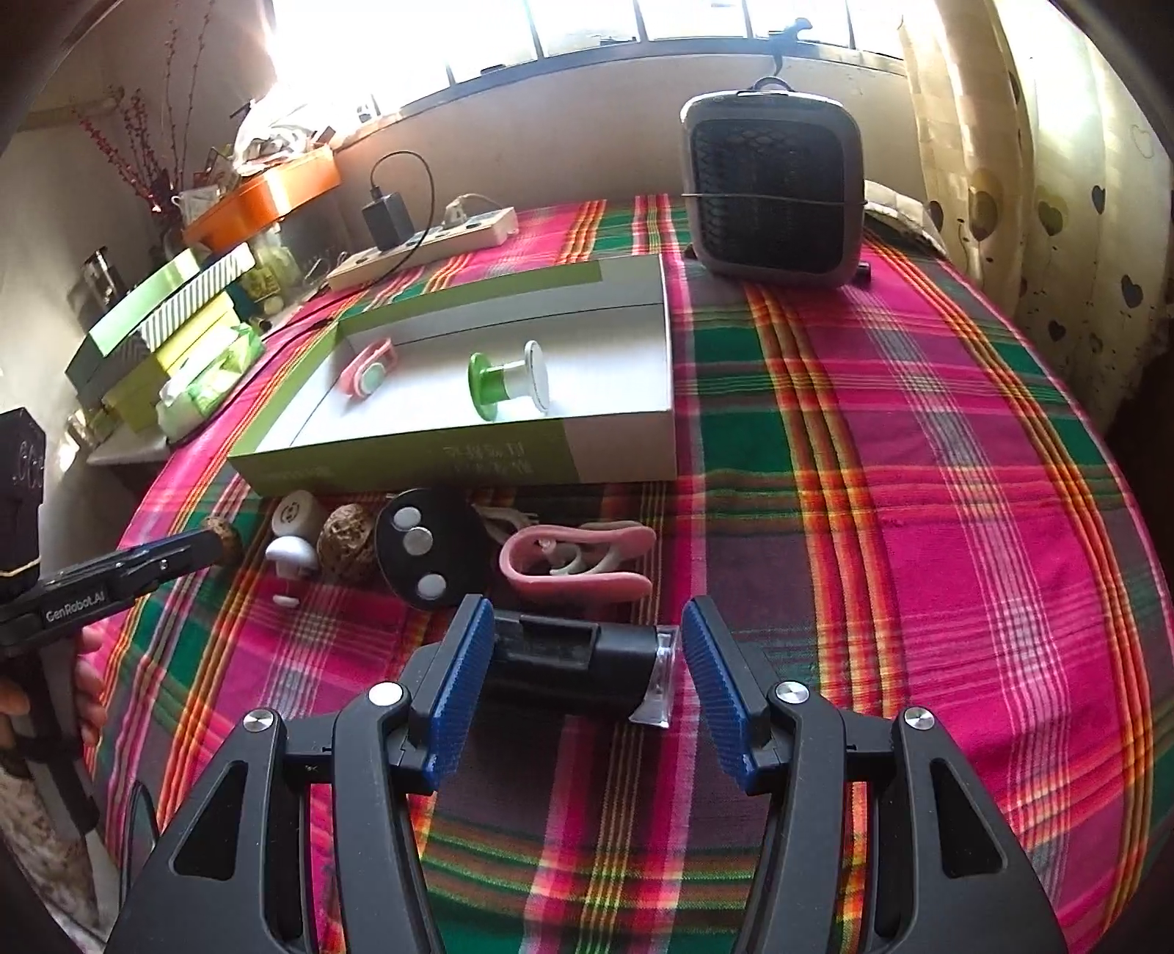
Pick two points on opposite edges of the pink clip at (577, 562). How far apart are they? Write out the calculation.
Real size: about 2.4 cm
Edges: (577, 528), (577, 602)
Apparent size = 602 - 528 = 74 px
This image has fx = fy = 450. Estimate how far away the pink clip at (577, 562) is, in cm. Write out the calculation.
Distance from the camera = focal length * real size / apparent size = 450 * 2.4 / 74 = 14.6 cm
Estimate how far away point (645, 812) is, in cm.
10.0
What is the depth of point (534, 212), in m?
0.493
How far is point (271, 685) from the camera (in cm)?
14.4
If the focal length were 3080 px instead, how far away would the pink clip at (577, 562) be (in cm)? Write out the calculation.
Distance from the camera = focal length * real size / apparent size = 3080 * 2.4 / 74 = 99.9 cm
